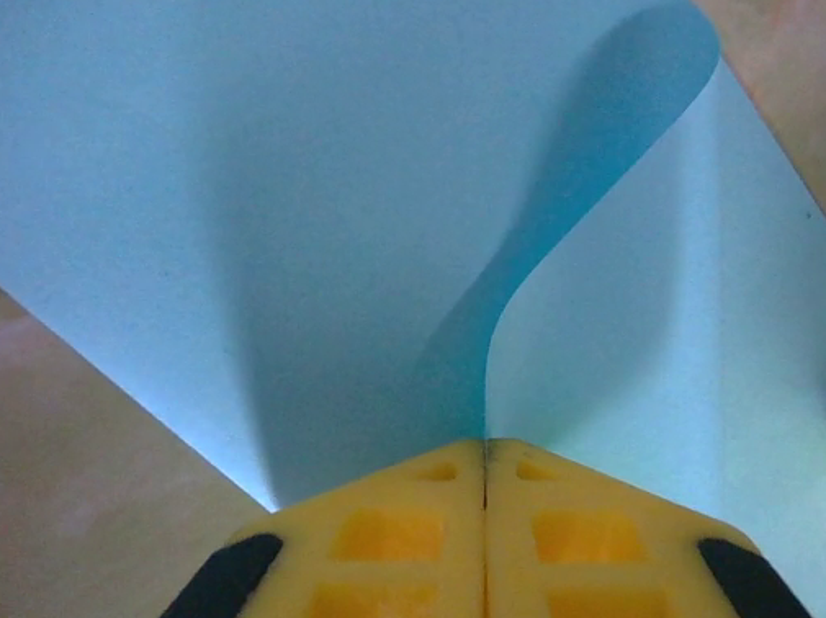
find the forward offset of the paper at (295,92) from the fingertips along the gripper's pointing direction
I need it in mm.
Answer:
Still 14mm.
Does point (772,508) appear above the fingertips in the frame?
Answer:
No.
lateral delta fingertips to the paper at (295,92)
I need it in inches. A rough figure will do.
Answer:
1in left to line up with the paper at (295,92).
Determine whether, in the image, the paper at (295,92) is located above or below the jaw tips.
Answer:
In the image, the paper at (295,92) is above the jaw tips.
